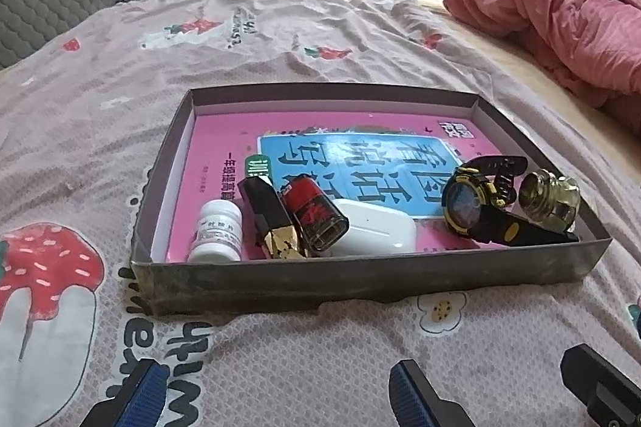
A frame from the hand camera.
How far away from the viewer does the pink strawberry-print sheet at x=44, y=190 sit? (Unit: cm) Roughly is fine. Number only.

26

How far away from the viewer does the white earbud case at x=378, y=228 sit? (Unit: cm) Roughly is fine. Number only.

20

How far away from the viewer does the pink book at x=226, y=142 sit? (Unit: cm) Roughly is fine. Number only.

30

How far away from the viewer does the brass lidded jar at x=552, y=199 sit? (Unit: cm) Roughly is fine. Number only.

20

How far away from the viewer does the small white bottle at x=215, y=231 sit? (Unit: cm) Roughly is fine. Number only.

19

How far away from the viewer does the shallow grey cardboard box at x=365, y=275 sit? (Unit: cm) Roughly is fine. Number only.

18

